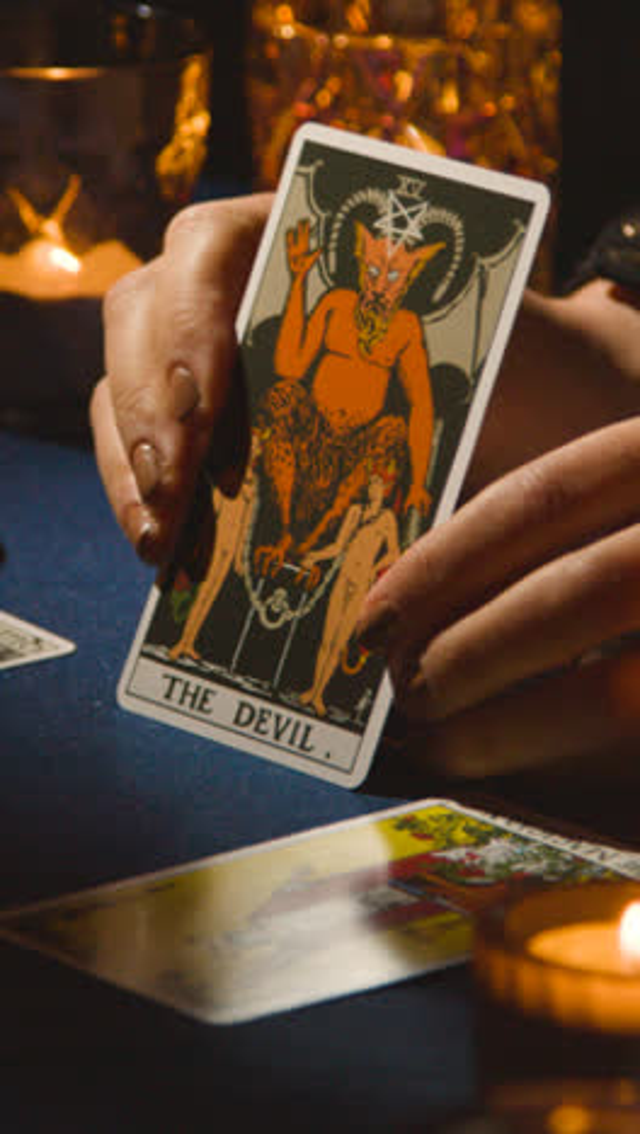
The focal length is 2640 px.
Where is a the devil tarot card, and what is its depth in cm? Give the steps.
Pixel: (338, 442)
Opposite edges: (236, 742), (430, 156)
Apparent size = sqrt((430 - 236)^2 + (742 - 156)^2) = 617 px
Real size ≈ 11.7 cm
Distance from the camera = focal length * real size / apparent size = 2640 * 11.7 / 617 = 50.1 cm
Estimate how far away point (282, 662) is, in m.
0.49
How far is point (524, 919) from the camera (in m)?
0.38
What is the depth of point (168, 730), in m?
0.50
